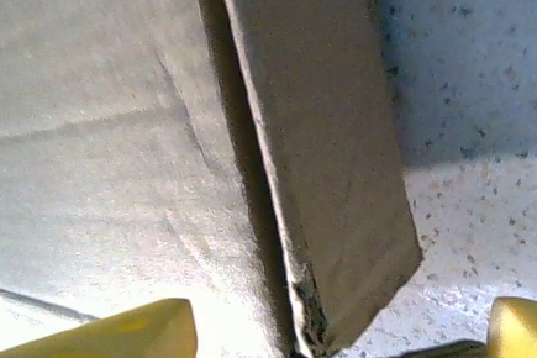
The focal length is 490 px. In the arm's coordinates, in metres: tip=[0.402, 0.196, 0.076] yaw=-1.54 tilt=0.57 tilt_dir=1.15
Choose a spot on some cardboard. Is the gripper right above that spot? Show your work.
Cardboard: at (105, 188)
Where the gripper would land: (444, 216)
Gap right in the image: about -0.094 m
Gap up in the image: about 0.008 m
Image right, in the arm's axes = (cos(yaw), sin(yaw)) = (cos(-1.54), sin(-1.54)) = (0.031, -1.000)
Image up, in the arm's axes = (-sin(yaw), cos(yaw)) = (1.000, 0.031)
Move = gap right * image right + gap up * image up = -0.094 * (0.031, -1.000) + 0.008 * (1.000, 0.031) = (0.005, 0.094) m
Target = tip + move = (0.402, 0.196) + (0.005, 0.094) = (0.407, 0.290) m
Distance to move = sqrt(0.005^2 + 0.094^2) = 0.094 m
Lined up (within 0.02 m)? 0.094 >= 0.02, so no
